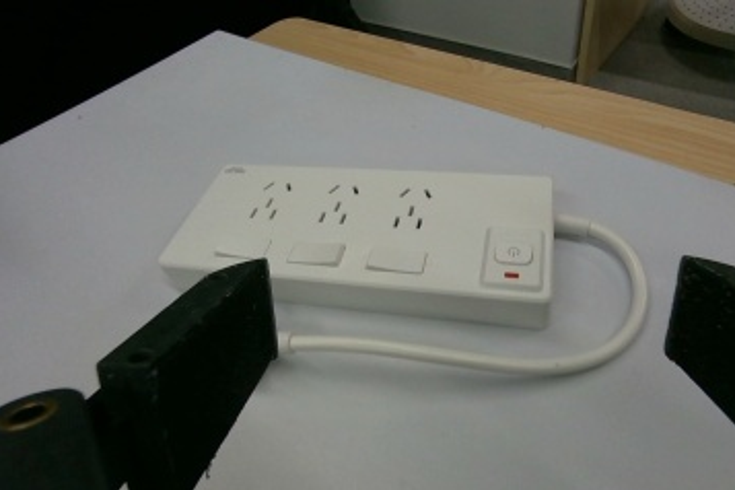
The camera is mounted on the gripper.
Q1. The power strip — real length, in centimeters?
A1. 21 cm

Q2. Distance of the power strip from the lens, in centimeters?
A2. 24 cm

